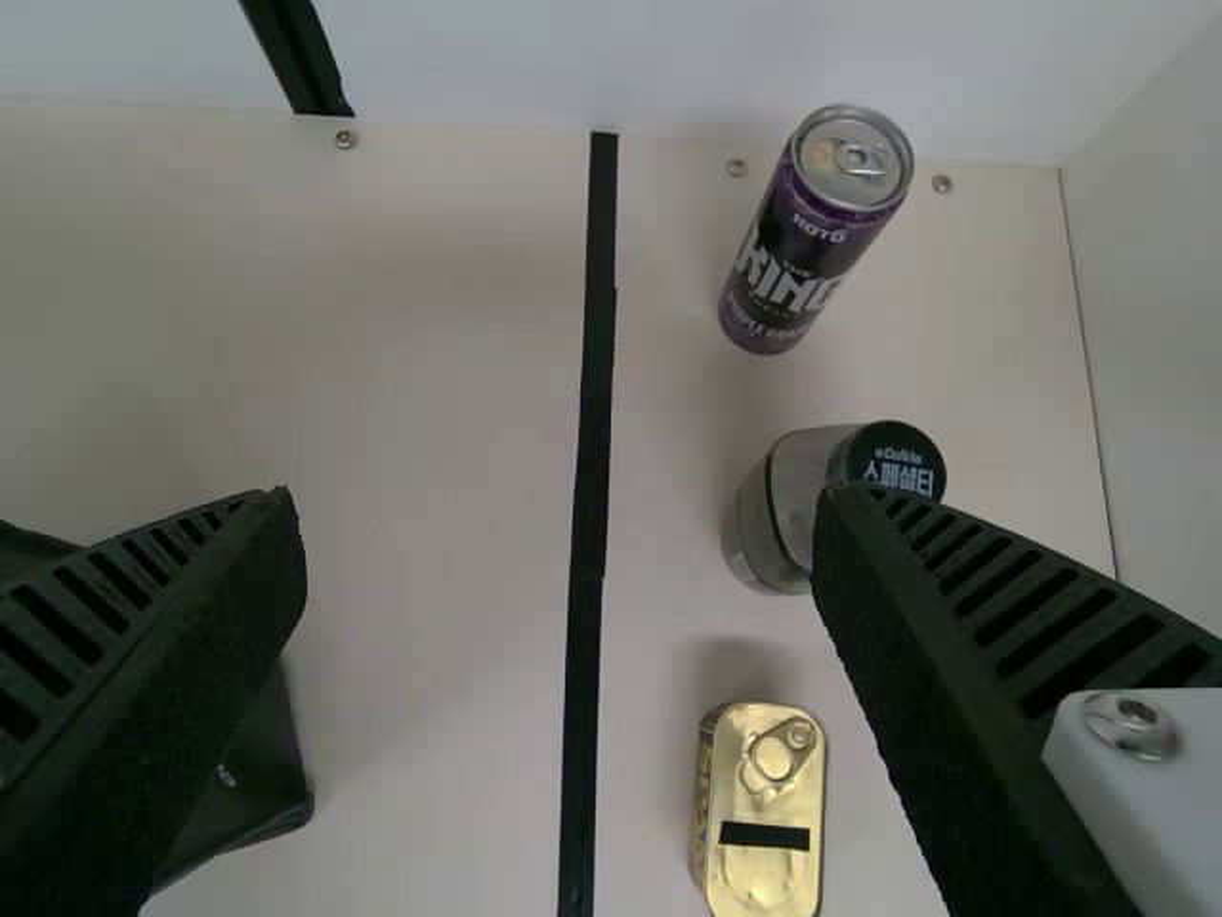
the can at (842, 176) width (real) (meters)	0.052
